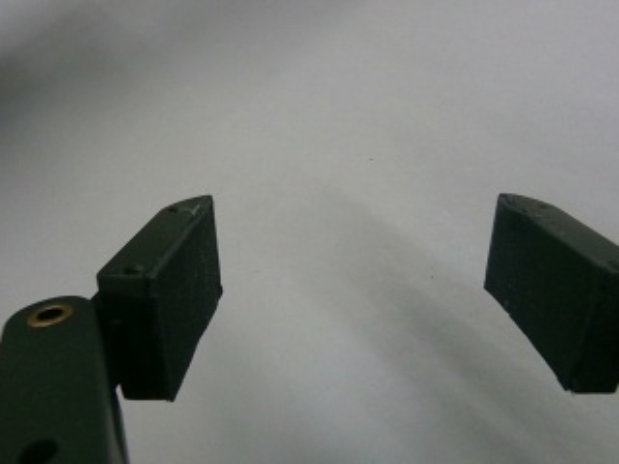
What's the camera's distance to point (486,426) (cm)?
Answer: 12.2 centimetres
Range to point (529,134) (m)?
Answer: 0.164 metres
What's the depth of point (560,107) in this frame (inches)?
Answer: 6.6 inches
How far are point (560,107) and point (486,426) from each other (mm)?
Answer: 127 millimetres
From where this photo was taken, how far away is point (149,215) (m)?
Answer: 0.197 metres
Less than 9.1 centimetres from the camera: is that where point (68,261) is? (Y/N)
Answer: N
